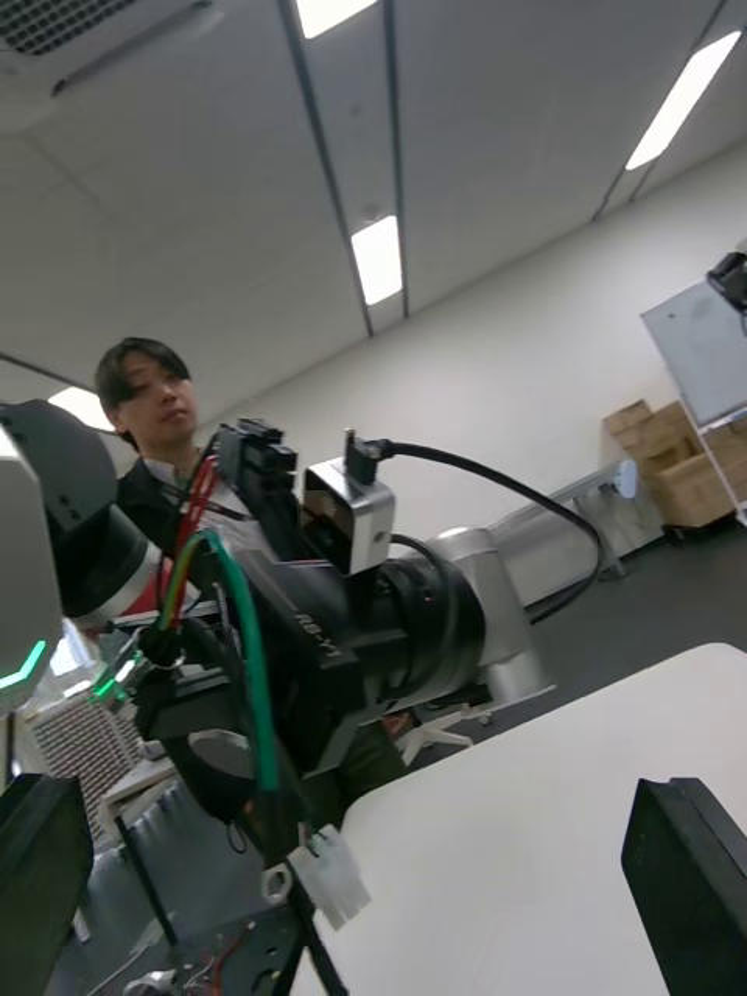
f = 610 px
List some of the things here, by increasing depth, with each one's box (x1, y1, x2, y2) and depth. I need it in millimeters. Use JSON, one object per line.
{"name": "folded white table", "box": [317, 644, 747, 996], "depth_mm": 738}
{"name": "ceiling air conditioner", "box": [0, 0, 223, 132], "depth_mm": 1602}
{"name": "ceiling light", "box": [296, 0, 377, 39], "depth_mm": 2102}
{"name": "ceiling light", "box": [626, 31, 741, 171], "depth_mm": 3805}
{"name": "ceiling light", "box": [352, 215, 403, 305], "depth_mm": 4025}
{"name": "whiteboard", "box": [641, 282, 747, 426], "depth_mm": 4271}
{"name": "cardboard box", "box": [649, 454, 733, 528], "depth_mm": 4630}
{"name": "cardboard box", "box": [604, 400, 652, 437], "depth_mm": 5017}

